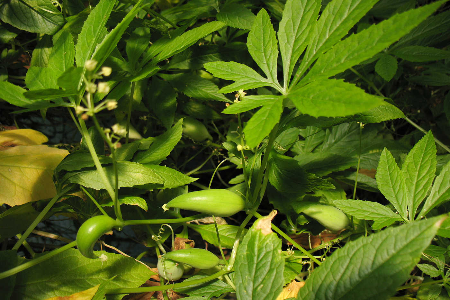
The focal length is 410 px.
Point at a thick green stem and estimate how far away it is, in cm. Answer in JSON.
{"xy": [96, 159], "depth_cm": 40.5}
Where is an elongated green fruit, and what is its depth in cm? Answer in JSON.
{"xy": [210, 202], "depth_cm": 41.6}
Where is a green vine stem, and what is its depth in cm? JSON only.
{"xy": [167, 286], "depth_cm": 44.6}
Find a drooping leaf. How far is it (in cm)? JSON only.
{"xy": [332, 98], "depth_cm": 33.2}
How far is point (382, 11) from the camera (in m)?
0.66
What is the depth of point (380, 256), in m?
0.34
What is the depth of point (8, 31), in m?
0.59
